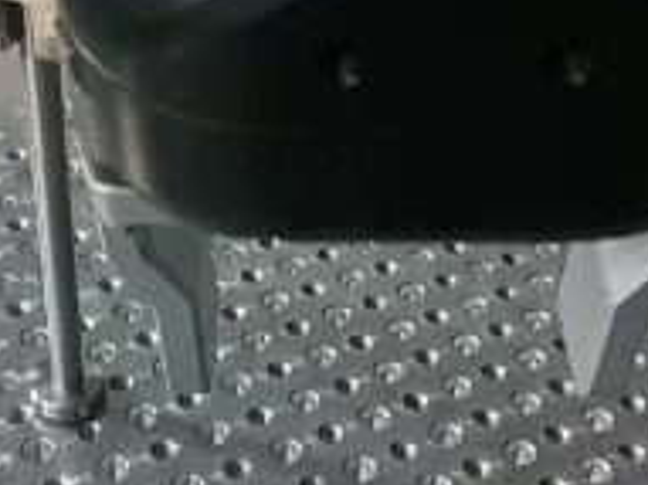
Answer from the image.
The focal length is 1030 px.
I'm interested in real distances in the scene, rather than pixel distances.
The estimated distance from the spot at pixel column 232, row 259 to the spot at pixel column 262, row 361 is 5.1 cm.
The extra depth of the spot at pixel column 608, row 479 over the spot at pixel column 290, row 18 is 19.5 cm.
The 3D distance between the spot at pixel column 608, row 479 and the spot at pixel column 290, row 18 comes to 22.4 cm.
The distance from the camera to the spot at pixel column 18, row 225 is 34.0 cm.
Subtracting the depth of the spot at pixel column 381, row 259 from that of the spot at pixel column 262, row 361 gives -4.7 cm.
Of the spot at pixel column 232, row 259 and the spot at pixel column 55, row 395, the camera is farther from the spot at pixel column 232, row 259.
